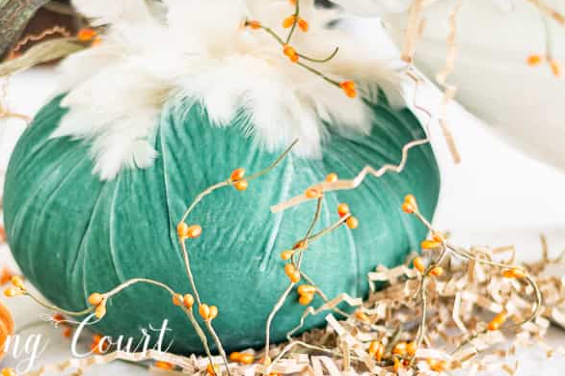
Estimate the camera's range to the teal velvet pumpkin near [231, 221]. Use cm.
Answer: 57.3 cm
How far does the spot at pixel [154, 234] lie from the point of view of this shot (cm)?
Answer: 57.5 cm
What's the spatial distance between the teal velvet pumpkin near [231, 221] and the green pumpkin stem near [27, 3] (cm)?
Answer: 13.8 cm
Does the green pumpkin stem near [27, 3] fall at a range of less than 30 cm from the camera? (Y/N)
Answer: N
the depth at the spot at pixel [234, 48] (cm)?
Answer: 62.3 cm
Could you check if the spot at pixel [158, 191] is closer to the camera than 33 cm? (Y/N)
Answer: N
